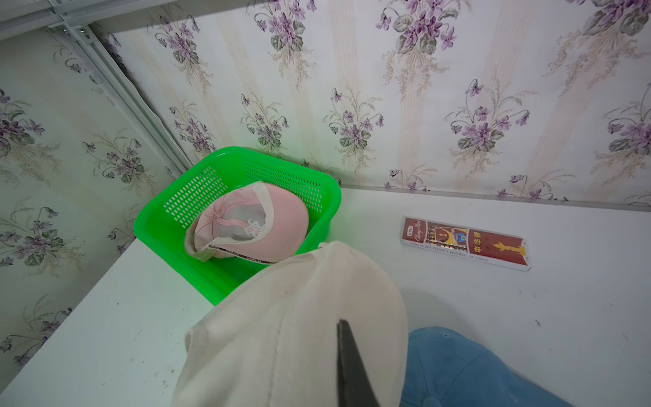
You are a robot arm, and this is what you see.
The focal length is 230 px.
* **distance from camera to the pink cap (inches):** 18.9
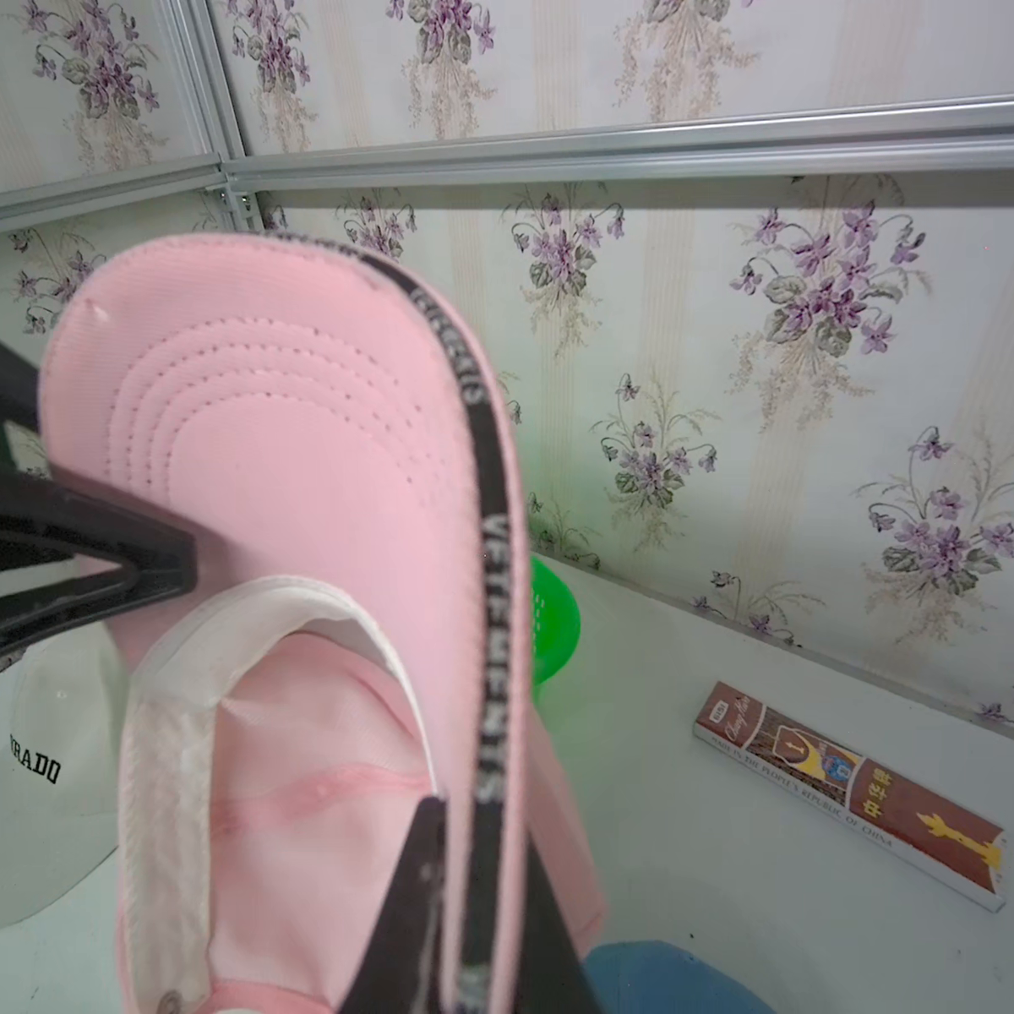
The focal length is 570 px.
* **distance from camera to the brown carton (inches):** 15.7
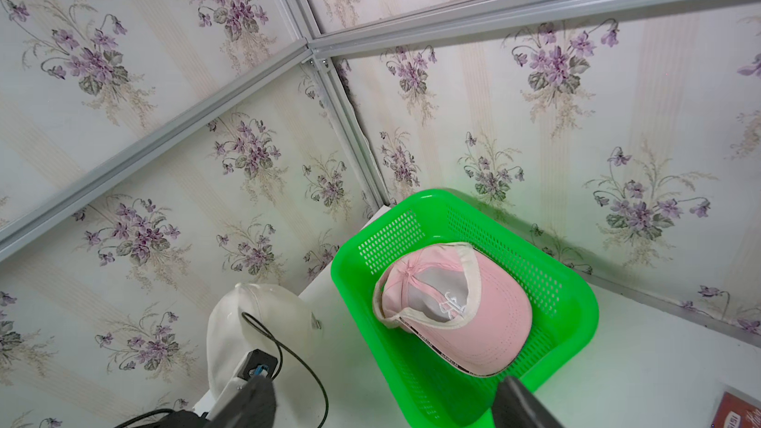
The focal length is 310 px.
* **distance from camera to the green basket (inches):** 22.9
